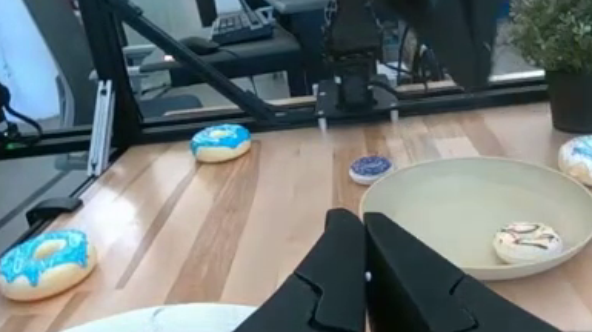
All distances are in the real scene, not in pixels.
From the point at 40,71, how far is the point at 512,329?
3873 millimetres

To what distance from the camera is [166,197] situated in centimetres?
59.9

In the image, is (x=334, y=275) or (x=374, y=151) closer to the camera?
(x=334, y=275)

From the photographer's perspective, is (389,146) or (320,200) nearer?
(320,200)

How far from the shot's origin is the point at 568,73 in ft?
1.86

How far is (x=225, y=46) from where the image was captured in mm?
1169

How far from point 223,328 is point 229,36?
36.80 inches

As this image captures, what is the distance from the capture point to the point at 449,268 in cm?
7.7

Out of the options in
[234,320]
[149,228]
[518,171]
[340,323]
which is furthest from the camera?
[149,228]

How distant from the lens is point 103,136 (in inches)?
28.35

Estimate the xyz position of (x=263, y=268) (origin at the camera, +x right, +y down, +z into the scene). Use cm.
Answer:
(-2.7, 8.7, 43.4)

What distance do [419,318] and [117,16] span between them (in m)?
0.75

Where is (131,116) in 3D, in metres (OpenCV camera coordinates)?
(-0.255, -0.078, 0.781)

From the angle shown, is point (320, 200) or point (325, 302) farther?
point (320, 200)

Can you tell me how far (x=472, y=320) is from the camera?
61 mm

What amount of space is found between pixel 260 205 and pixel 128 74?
35.8cm

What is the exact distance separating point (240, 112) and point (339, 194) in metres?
0.31

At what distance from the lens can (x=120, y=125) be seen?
77.8 centimetres

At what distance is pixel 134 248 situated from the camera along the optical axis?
19.57 inches

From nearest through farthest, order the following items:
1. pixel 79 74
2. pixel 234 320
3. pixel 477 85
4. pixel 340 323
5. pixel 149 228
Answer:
pixel 340 323, pixel 477 85, pixel 234 320, pixel 149 228, pixel 79 74

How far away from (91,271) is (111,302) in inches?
2.38

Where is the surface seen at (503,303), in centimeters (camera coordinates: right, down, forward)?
(2.8, 1.8, 6.6)

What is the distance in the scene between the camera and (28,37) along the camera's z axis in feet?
11.02
